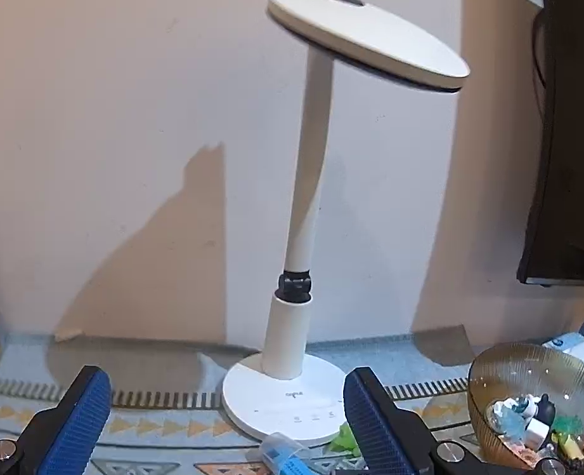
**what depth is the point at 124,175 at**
~0.410 m

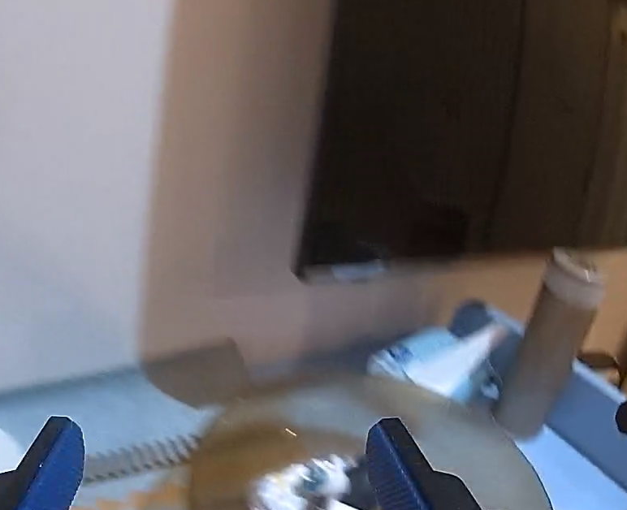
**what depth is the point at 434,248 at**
~0.465 m

